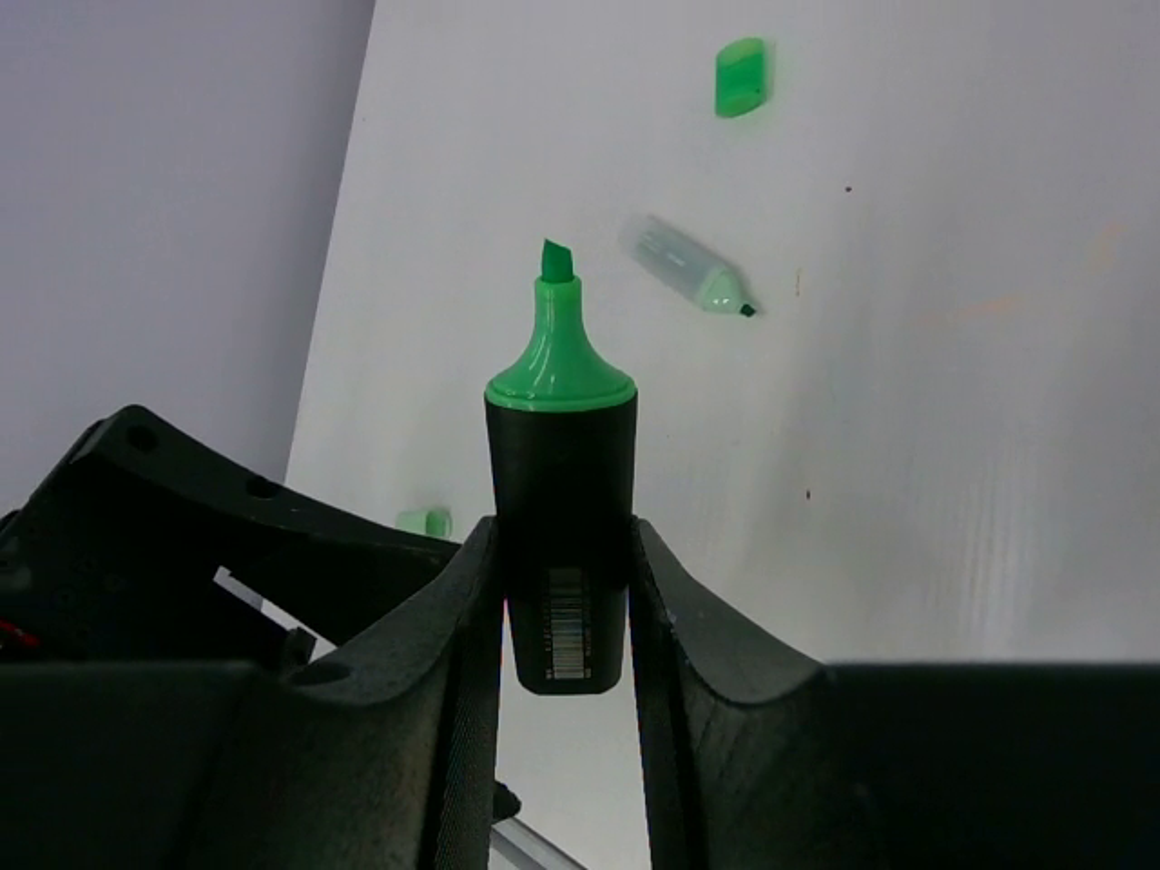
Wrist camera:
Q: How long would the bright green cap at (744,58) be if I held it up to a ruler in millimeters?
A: 37 mm
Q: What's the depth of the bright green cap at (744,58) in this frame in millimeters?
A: 353 mm
